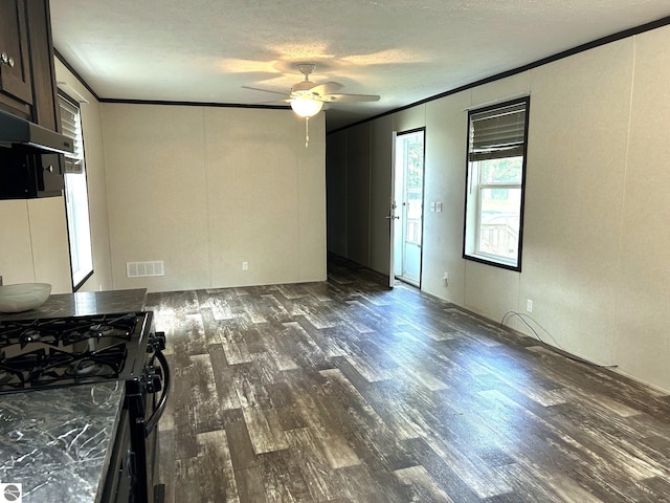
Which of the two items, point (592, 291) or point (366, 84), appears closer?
point (592, 291)

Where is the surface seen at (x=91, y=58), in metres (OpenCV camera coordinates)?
(-2.02, -1.60, 3.85)

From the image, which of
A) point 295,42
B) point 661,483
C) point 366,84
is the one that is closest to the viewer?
point 661,483

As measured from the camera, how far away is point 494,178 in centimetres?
480

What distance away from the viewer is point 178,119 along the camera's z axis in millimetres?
5934

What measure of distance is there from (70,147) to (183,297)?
14.8 feet

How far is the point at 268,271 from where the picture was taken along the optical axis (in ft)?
21.5

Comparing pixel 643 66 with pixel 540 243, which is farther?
pixel 540 243

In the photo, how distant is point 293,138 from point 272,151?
0.35 metres

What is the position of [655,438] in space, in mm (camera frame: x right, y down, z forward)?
(1770, 1031, 2562)

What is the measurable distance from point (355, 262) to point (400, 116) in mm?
2874

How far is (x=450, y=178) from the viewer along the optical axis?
5.43 m

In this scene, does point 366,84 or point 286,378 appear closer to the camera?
point 286,378

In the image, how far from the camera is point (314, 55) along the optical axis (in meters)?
3.77

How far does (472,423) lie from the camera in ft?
9.01

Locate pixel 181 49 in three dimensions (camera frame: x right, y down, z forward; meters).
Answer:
(-1.19, -1.57, 3.62)

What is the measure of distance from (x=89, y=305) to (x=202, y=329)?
2.44 meters

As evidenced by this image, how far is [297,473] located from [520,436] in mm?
1264

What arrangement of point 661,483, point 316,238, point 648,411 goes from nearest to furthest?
point 661,483, point 648,411, point 316,238

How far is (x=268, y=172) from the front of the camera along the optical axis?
635cm

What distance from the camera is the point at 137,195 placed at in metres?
5.92

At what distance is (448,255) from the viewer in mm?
5566

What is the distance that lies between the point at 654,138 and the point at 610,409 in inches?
70.6
